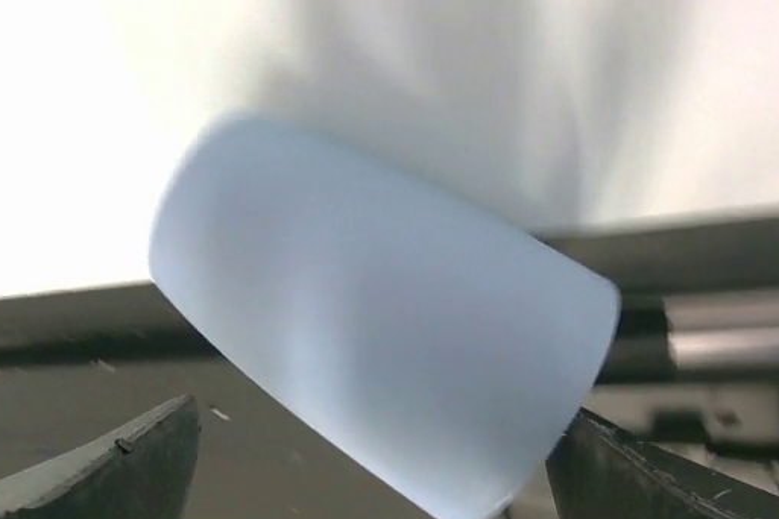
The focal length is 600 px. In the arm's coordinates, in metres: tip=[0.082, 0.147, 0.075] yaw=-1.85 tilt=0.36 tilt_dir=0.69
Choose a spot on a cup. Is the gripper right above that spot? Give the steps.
Cup: at (368, 377)
Going straight down, the gripper lands at: (369, 409)
Error right in the picture ~ 0.003 m
Error up in the picture ~ 0.020 m
Picture right, in the arm's axes = (cos(yaw), sin(yaw)) = (cos(-1.85), sin(-1.85)) = (-0.276, -0.961)
Picture up, in the arm's axes = (-sin(yaw), cos(yaw)) = (0.961, -0.276)
Move = error right * picture right + error up * picture up = 0.003 * (-0.276, -0.961) + 0.020 * (0.961, -0.276) = (0.018, -0.008) m
New position = tip + move = (0.082, 0.147) + (0.018, -0.008) = (0.100, 0.139) m
Distance to move = sqrt(0.018**2 + (-0.008)**2) = 0.01970 m
Lined up (within 0.02 m)? 0.01970 < 0.02, so yes
